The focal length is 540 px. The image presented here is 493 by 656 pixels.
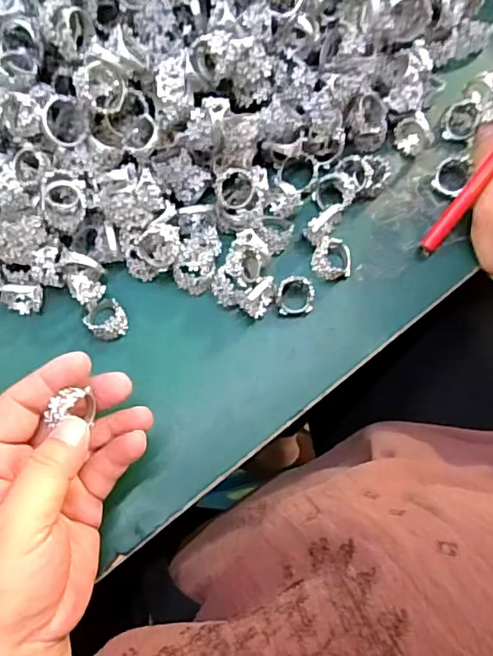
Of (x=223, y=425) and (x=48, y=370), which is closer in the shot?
(x=48, y=370)

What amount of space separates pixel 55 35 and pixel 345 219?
18.8cm

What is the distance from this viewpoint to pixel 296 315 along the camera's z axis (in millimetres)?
328

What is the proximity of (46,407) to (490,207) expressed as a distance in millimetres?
267

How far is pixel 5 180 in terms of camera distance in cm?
29.3

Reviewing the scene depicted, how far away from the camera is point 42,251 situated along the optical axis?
0.300m

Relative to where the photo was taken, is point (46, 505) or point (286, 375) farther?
point (286, 375)

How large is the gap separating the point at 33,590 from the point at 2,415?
7.7 centimetres

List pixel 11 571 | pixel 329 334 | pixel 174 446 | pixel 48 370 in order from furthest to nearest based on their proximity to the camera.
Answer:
pixel 329 334 → pixel 174 446 → pixel 48 370 → pixel 11 571

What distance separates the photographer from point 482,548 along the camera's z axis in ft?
0.513

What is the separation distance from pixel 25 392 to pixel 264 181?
0.181 m

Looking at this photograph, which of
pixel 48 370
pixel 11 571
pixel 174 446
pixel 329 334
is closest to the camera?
pixel 11 571

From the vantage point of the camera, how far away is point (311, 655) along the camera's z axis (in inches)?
5.89

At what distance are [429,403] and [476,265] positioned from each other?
0.113m

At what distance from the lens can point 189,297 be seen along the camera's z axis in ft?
1.066

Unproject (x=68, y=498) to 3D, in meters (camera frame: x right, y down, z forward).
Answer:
(-0.085, 0.081, 0.239)

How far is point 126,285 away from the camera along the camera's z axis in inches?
12.67

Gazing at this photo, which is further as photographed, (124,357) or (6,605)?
(124,357)

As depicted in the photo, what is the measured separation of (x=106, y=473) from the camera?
24.7cm

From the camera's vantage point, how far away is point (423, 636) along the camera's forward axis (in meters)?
0.136

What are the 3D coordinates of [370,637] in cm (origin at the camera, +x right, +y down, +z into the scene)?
(3.5, 8.7, 14.4)

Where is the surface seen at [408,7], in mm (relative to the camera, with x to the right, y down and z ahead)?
(89, -178, 347)

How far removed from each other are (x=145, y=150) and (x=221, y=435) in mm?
162
